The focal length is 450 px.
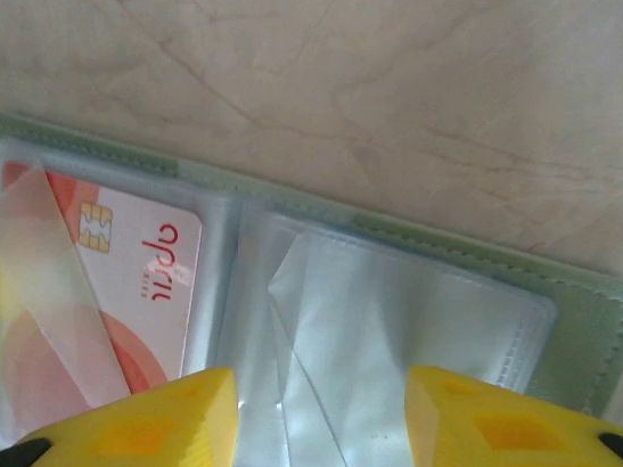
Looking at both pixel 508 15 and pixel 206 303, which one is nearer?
pixel 508 15

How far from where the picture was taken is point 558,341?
0.092m

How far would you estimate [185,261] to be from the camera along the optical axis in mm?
105

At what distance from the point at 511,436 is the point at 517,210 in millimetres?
42

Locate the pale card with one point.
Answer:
[148, 255]

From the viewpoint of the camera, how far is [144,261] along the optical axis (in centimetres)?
10.7

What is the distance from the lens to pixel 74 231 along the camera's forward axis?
0.109 m

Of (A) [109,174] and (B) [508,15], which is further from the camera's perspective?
(A) [109,174]

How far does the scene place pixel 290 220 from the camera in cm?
10.3

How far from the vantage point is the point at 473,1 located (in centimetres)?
8.2

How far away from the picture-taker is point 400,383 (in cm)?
10.0

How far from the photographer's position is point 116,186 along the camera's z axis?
105mm

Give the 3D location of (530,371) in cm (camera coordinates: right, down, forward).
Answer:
(4.7, 3.0, 9.6)

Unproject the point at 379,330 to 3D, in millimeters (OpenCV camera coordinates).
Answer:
(15, 21, 99)

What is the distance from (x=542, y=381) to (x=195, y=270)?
8.0cm

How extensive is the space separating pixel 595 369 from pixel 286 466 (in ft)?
0.241

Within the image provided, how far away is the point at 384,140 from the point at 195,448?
2.59 inches

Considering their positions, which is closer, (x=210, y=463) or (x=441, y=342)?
(x=210, y=463)
